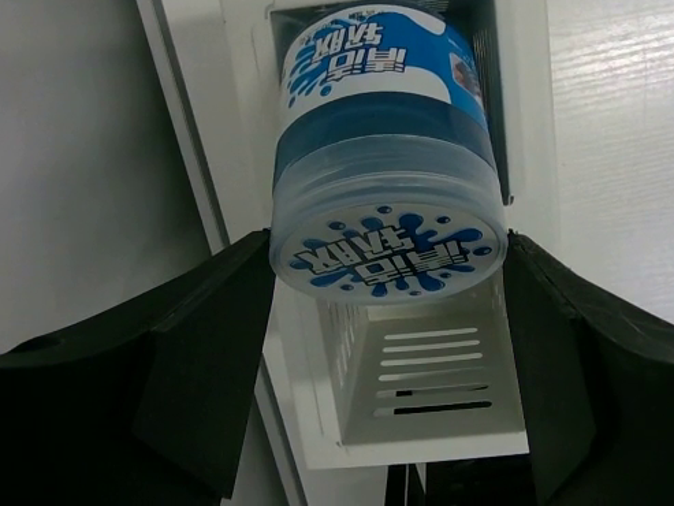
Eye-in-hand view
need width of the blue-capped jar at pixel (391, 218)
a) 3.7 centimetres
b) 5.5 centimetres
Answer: b
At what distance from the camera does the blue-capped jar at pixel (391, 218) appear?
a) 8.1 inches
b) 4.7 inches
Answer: b
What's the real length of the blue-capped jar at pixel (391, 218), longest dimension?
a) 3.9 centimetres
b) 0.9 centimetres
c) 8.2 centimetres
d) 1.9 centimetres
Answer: c
